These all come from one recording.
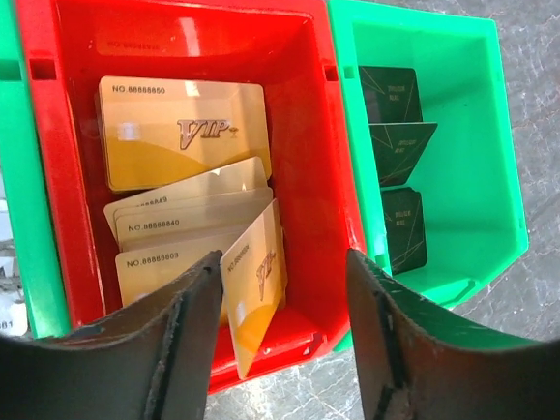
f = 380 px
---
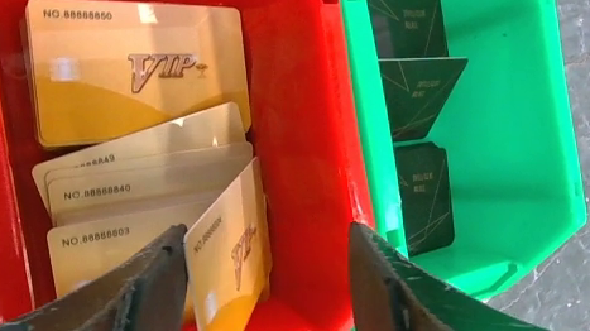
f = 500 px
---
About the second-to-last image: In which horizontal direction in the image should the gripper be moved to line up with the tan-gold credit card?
left
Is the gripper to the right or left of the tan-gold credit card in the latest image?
right
